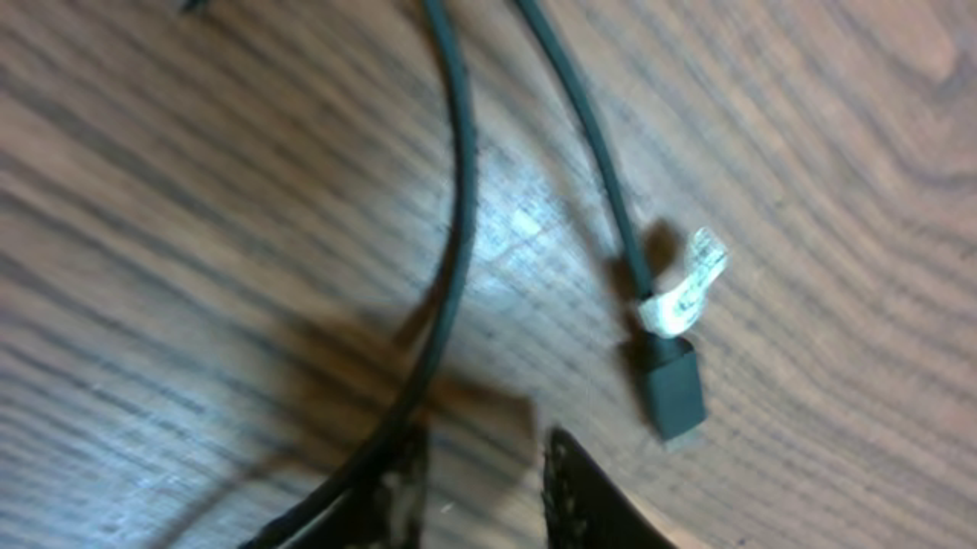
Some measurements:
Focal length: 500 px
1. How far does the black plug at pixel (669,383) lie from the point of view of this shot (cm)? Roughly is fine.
10 cm.
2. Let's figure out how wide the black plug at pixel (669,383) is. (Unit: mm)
13 mm.
